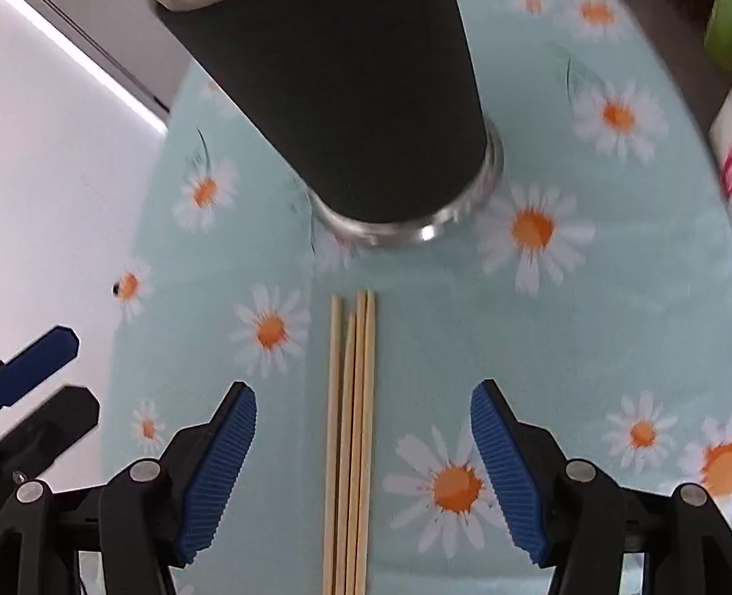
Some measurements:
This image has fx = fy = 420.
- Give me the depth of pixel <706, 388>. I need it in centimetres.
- approx. 14.6cm
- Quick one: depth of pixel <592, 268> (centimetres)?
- approx. 18.5cm
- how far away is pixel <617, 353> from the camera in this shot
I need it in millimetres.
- approx. 169mm
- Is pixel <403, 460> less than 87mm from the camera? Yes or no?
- no
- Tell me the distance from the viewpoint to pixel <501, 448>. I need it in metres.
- approx. 0.093m
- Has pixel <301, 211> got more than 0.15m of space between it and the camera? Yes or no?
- yes
